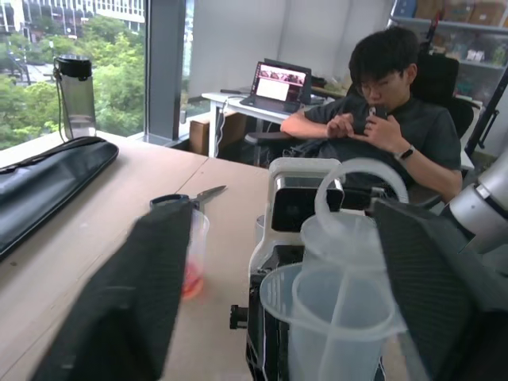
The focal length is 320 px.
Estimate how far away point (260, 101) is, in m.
1.513
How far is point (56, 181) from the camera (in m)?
0.514
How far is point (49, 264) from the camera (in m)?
0.383
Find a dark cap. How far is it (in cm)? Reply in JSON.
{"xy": [76, 67], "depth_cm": 66.6}
